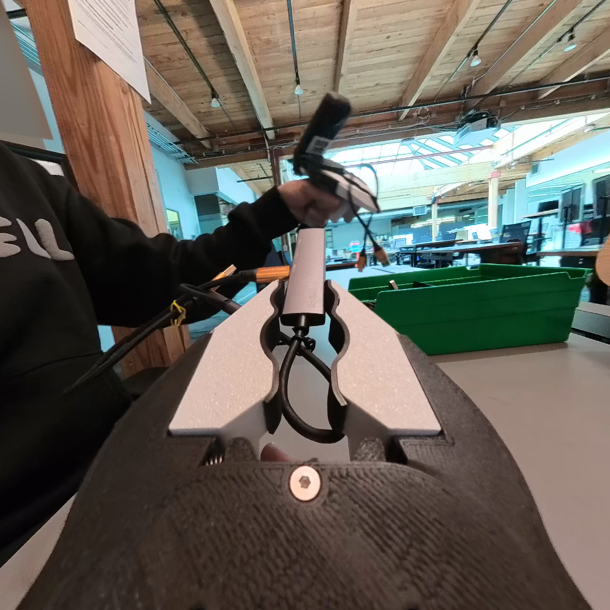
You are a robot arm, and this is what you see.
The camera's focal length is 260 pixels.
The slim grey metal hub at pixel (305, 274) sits 14.6 cm from the camera.
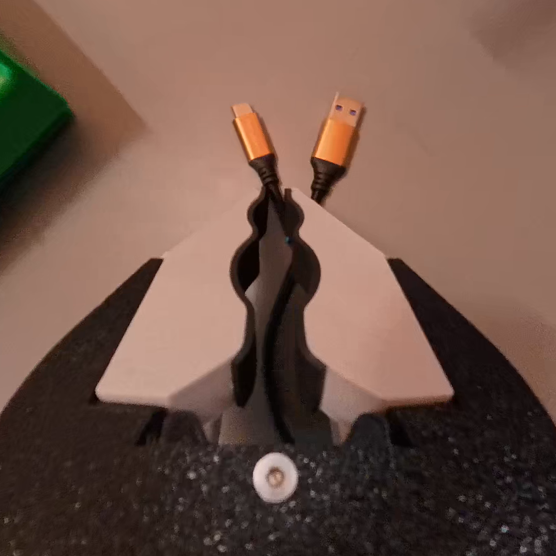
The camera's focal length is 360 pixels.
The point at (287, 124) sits 15.1 cm from the camera.
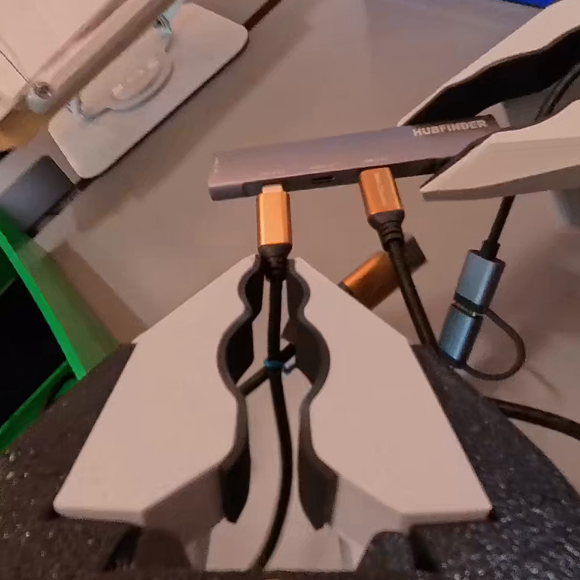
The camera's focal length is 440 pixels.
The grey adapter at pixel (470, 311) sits 17.5 cm from the camera.
